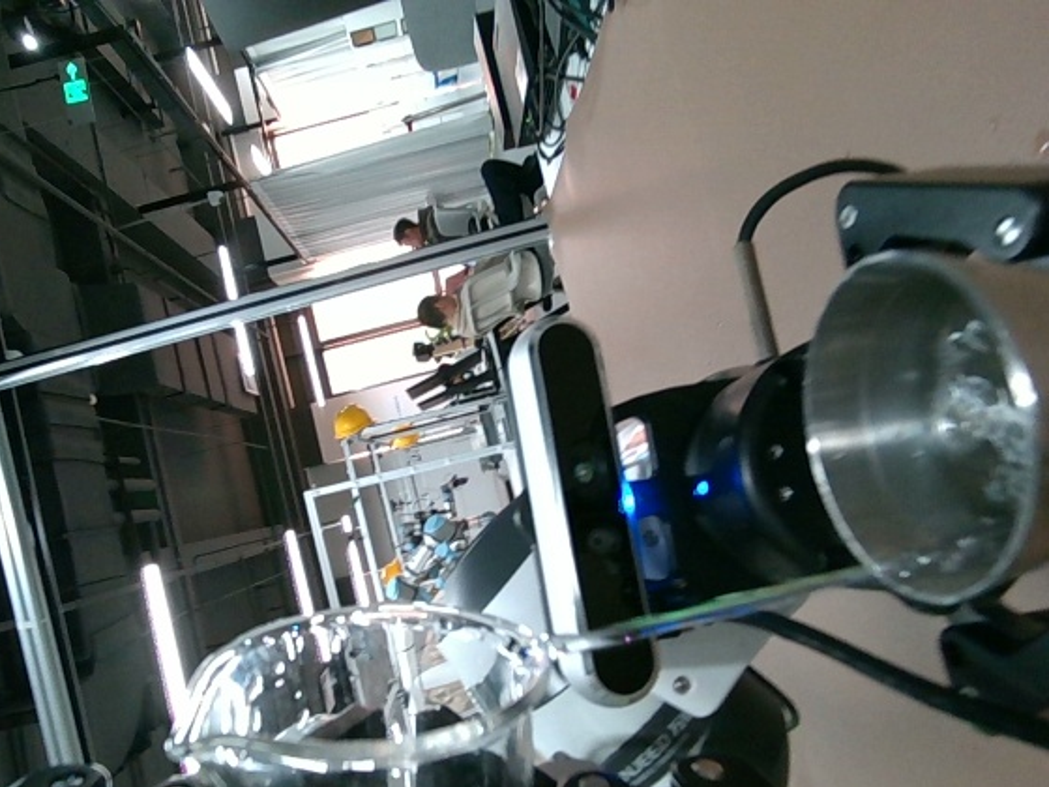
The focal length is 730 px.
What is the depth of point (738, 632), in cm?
22.0
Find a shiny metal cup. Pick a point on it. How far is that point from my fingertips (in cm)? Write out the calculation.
Where the fingertips would meet: at (405, 716), depth ≈ 16.4 cm
Shiny metal cup: at (926, 379), depth ≈ 13.7 cm
Ahead = object depth − fingertip depth = 13.7 − 16.4 = -2.7 cm
Right of the fingertips ≈ 10.1 cm
Down from the fingertips ≈ -7.4 cm
Distance = √(ahead² + right² + down²) = √((-2.7)² + 10.1² + (-7.4)²) = 12.8 cm
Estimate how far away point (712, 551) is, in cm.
19.9
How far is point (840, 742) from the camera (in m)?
0.62
